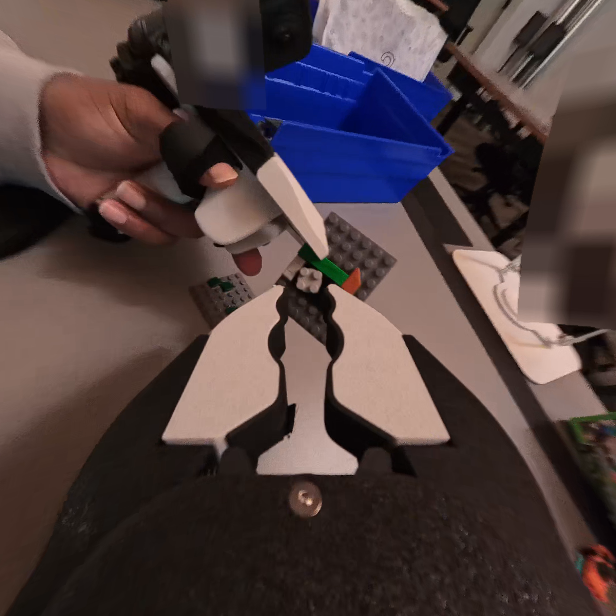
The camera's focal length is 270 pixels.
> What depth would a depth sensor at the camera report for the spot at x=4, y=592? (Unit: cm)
12.2 cm.
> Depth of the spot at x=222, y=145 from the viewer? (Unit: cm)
13.7 cm.
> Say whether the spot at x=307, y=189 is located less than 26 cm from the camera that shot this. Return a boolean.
False
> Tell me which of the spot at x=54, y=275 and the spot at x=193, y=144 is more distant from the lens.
The spot at x=54, y=275.
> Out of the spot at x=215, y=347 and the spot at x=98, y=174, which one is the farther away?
The spot at x=98, y=174.
